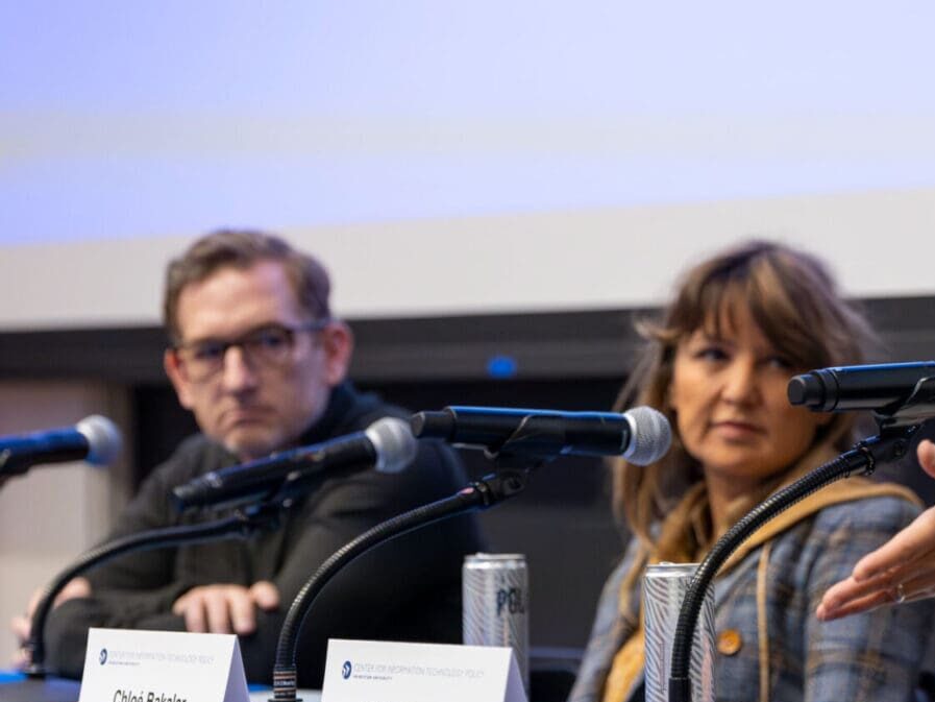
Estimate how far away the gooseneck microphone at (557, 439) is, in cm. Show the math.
Edges: (412, 436), (672, 436)
Real size parallel to the image plane ≈ 22.7 cm
Size in pixels = 672 − 412 = 260 px
Focal length ≈ 7980 px
Depth = focal length × real size ÷ size in pixels = 7980 × 22.7 ÷ 260 = 696.7 cm
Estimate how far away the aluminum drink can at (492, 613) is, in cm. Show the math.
Edges: (525, 556), (524, 690)
Real size parallel to the image plane ≈ 12.1 cm
Size in pixels = √((525 − 524)² + (690 − 556)²) = 134 px
Depth = focal length × real size ÷ size in pixels = 7980 × 12.1 ÷ 134 = 720.6 cm
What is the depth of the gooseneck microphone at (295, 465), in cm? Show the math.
Edges: (177, 507), (416, 434)
Real size parallel to the image plane ≈ 22.9 cm
Size in pixels = √((416 − 177)² + (507 − 434)²) = 250 px
Depth = focal length × real size ÷ size in pixels = 7980 × 22.9 ÷ 250 = 731.0 cm
